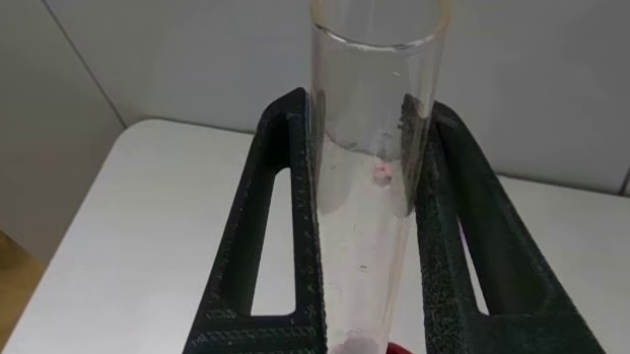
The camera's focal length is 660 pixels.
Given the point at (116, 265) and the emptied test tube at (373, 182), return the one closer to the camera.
The emptied test tube at (373, 182) is nearer the lens.
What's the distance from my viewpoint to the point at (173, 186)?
Its depth is about 0.522 m.
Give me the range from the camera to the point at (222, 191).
The camera is 0.512 m from the point at (222, 191).
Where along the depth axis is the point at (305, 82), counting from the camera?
Around 0.452 m.
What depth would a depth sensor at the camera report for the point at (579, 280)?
Approximately 0.433 m.
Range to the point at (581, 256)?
The depth is 0.441 m.
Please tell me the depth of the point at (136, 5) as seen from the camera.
Maybe 0.432 m.
